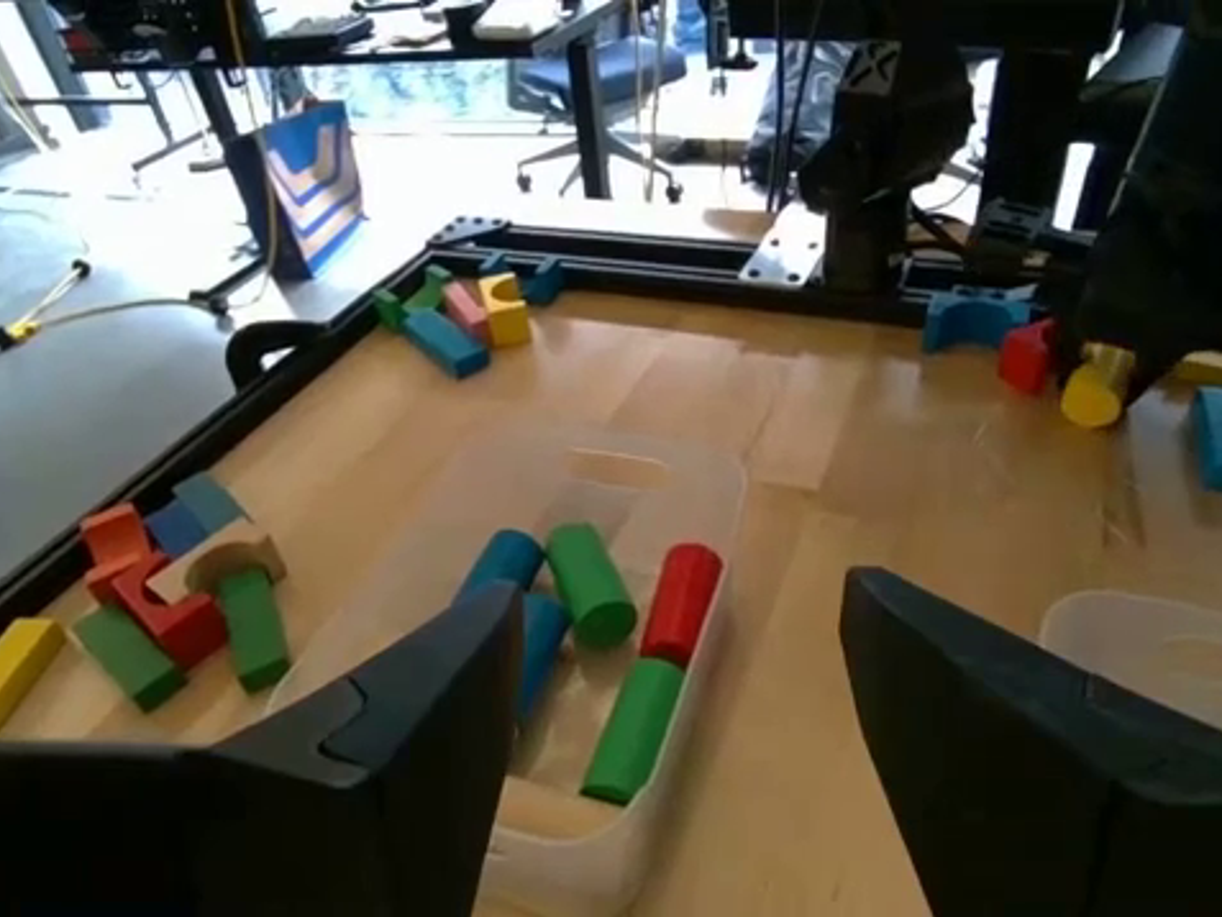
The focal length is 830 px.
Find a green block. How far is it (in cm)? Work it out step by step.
Pixel: (644, 705)
Opposite edges: (607, 801), (663, 661)
Apparent size = sqrt((663 - 607)**2 + (801 - 661)**2) = 151 px
Real size ~ 6.2 cm
Depth = focal length * real size / apparent size = 830 * 6.2 / 151 = 34.1 cm
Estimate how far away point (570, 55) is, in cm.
217.0
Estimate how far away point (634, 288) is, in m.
0.67
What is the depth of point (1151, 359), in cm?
44.5
